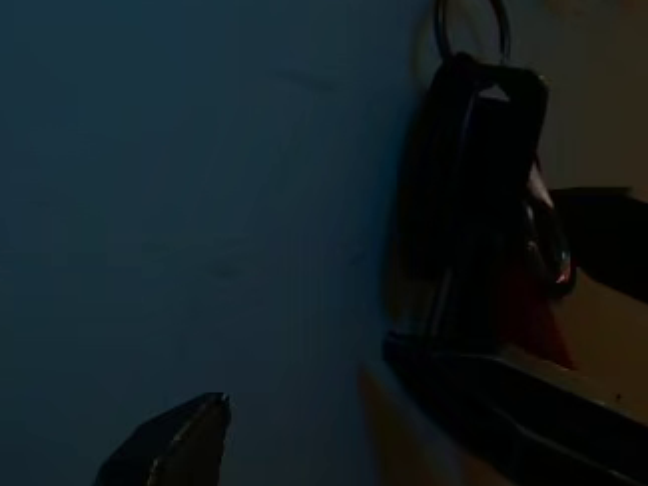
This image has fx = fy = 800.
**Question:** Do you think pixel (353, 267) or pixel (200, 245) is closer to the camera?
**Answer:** pixel (200, 245)

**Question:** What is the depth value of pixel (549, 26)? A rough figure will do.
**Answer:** about 0.22 m

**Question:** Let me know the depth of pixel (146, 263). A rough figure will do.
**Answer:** about 0.15 m

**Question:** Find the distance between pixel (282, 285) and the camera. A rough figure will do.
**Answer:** about 0.17 m

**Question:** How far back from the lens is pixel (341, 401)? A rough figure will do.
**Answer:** about 0.19 m

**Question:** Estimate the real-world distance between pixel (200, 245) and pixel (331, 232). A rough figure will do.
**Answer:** about 0.03 m

